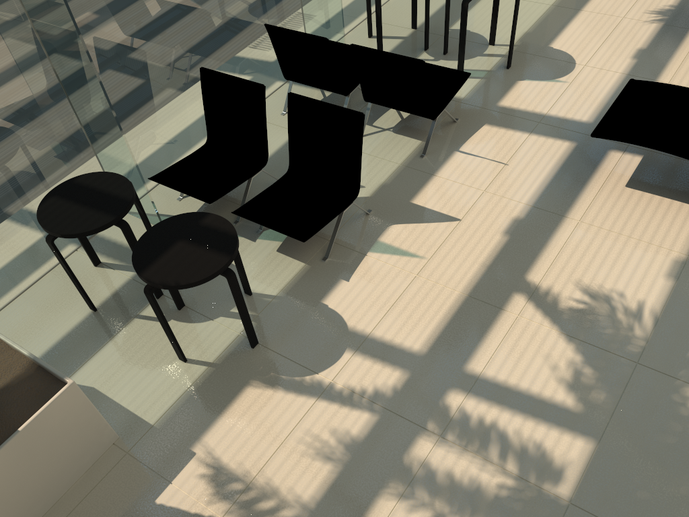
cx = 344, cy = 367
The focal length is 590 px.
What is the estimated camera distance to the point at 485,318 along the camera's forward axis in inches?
163

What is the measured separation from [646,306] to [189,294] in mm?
3339

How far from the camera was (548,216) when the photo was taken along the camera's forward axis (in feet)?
15.4

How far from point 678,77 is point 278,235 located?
4242mm

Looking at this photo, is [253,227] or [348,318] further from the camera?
[253,227]

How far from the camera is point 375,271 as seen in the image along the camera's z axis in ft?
14.8

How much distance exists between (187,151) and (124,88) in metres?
0.89

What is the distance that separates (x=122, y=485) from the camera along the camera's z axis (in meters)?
3.63

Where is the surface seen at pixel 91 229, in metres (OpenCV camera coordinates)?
(-1.69, -0.92, 3.91)

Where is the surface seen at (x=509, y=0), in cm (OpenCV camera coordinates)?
(196, -437, 698)

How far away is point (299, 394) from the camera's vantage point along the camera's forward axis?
12.8ft

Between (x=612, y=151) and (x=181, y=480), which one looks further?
(x=612, y=151)

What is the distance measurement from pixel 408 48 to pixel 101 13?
136 inches

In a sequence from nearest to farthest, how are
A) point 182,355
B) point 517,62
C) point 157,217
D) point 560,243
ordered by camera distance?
point 182,355
point 560,243
point 157,217
point 517,62

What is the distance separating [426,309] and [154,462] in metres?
2.13

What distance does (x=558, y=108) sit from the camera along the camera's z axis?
5.57 meters

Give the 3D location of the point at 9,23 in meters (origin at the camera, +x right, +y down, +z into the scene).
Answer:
(-2.21, -2.26, 3.86)

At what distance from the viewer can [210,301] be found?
4.49 meters

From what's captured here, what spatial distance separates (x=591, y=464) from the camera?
3427mm

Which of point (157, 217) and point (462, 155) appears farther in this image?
point (462, 155)

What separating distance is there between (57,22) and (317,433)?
314 centimetres

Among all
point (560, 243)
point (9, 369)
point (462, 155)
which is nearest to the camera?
point (9, 369)

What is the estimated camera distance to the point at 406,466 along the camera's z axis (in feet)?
11.6
